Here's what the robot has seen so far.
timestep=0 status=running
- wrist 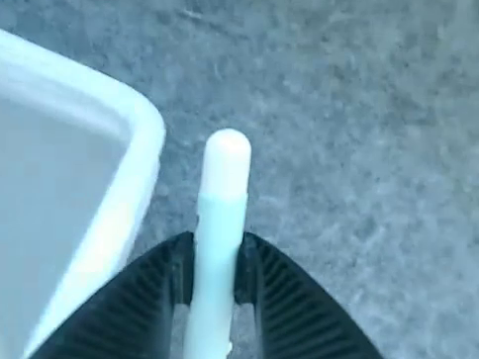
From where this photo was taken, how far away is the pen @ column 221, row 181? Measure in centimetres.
roughly 11.9 cm
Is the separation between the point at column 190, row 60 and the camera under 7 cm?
no
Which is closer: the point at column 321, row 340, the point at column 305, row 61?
the point at column 321, row 340
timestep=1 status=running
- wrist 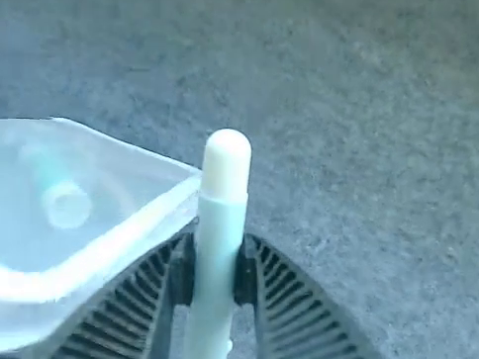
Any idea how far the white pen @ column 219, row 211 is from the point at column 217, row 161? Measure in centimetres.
roughly 1.4 cm
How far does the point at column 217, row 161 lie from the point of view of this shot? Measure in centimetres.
roughly 11.6 cm
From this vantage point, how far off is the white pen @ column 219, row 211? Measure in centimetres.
roughly 11.9 cm
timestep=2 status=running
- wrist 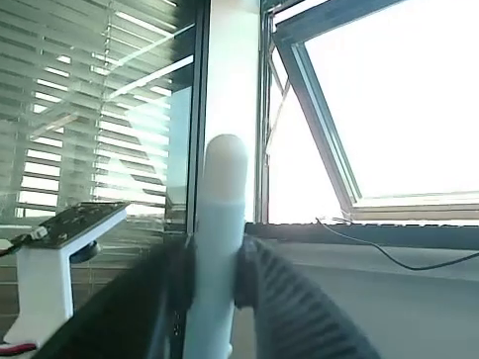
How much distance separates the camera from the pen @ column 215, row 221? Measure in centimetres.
roughly 11.9 cm
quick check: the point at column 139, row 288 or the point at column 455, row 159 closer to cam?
the point at column 139, row 288
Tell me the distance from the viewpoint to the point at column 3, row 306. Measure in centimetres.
roughly 67.2 cm
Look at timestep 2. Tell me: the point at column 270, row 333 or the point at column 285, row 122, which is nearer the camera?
the point at column 270, row 333
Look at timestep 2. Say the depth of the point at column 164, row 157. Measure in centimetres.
roughly 88.2 cm
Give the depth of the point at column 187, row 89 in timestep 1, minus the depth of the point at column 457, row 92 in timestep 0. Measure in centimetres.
15.5 cm
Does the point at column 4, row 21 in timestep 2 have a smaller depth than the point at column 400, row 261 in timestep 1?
no
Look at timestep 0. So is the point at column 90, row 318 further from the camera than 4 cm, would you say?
yes
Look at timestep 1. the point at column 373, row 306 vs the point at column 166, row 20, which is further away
the point at column 166, row 20
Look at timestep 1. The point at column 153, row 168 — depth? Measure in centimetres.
roughly 29.8 cm
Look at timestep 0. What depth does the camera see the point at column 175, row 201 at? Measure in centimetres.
roughly 17.5 cm
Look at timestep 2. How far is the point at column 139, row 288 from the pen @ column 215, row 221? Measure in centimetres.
roughly 2.6 cm
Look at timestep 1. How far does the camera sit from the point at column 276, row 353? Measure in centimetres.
roughly 8.7 cm
